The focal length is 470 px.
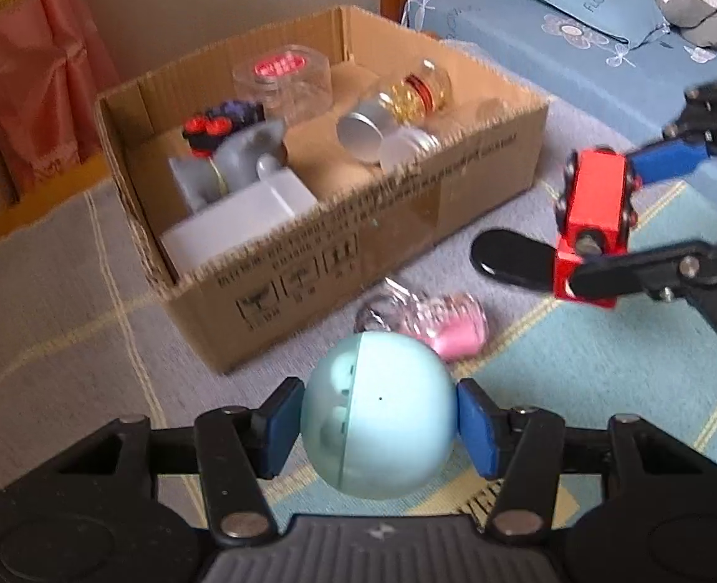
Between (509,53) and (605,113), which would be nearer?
(605,113)

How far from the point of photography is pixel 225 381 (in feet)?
0.795

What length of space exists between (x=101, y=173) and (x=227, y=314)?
0.256 metres

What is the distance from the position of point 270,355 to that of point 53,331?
0.157m

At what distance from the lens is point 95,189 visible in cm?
34.8

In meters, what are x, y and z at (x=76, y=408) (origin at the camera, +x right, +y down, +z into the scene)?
(-0.165, 0.069, 0.230)

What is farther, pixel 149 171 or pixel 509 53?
pixel 509 53

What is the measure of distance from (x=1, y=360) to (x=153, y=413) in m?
0.136

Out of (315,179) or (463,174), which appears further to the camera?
(315,179)

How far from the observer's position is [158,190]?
0.320 metres

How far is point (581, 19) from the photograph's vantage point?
782mm

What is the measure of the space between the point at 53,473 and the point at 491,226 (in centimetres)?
28.4

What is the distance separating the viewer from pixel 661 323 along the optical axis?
0.809ft

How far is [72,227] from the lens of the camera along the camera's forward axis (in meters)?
0.321

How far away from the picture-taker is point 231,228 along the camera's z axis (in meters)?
0.232

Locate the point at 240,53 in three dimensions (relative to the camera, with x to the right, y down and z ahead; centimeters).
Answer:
(-10.6, -20.9, 36.4)

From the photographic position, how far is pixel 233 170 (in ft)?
0.844

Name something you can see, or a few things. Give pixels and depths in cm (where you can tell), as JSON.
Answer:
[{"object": "black flat paddle", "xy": [511, 255], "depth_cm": 27.1}, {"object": "pink clear bottle", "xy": [437, 320]}, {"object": "train", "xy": [595, 227], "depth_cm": 15.6}, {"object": "grey plush toy", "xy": [695, 12], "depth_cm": 70.5}, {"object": "open cardboard box", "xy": [361, 239], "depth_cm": 23.6}, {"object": "blue pillow", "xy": [573, 3], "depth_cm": 77.9}]
